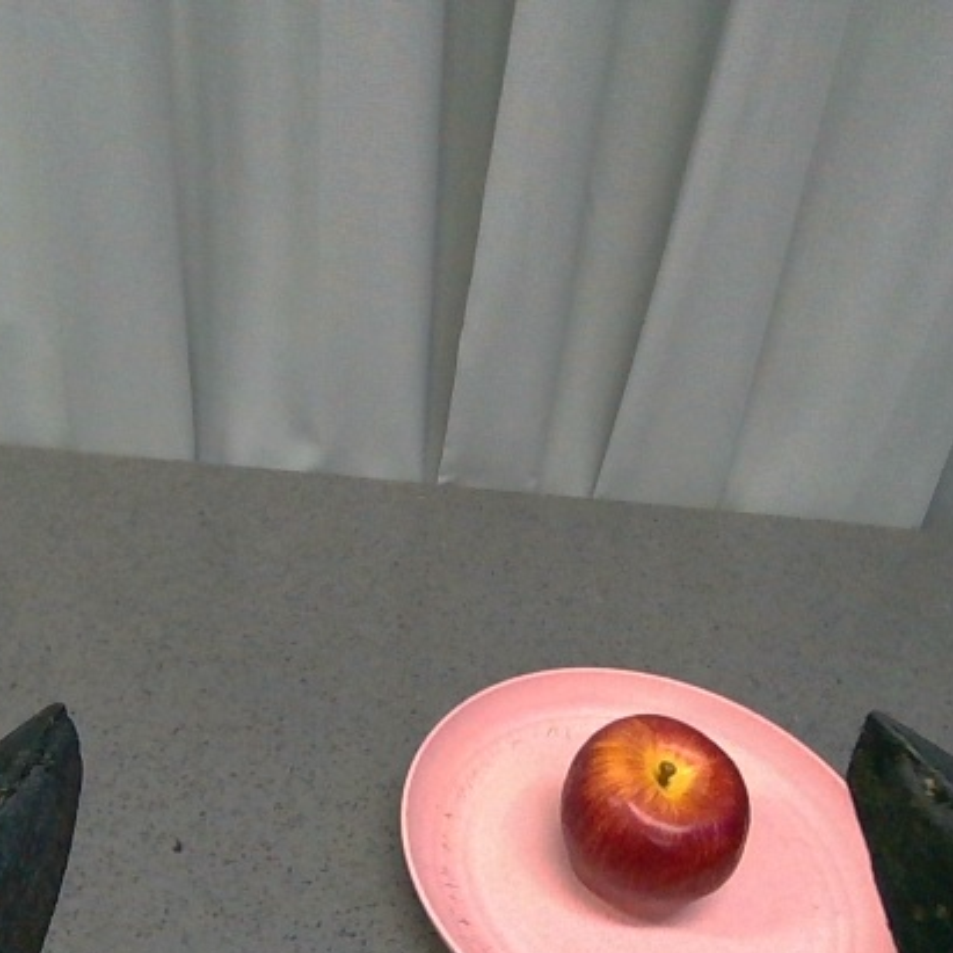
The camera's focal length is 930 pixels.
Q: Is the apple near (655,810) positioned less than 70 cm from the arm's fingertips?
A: Yes
